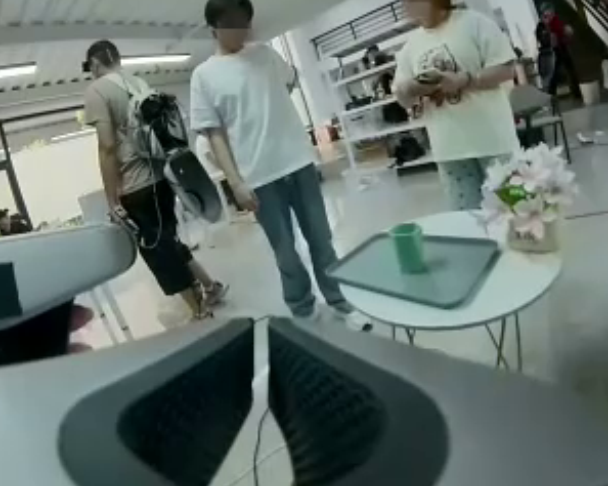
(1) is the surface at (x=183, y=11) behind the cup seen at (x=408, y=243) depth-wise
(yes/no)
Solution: Yes
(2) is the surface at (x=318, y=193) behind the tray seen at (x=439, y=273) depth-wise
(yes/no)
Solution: Yes
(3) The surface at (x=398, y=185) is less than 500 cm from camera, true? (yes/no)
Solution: Yes
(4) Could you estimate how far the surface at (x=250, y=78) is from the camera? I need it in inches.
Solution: 44.1 in
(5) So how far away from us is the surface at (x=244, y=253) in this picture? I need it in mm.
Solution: 2996 mm
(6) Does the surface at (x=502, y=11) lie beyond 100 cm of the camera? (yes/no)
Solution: Yes
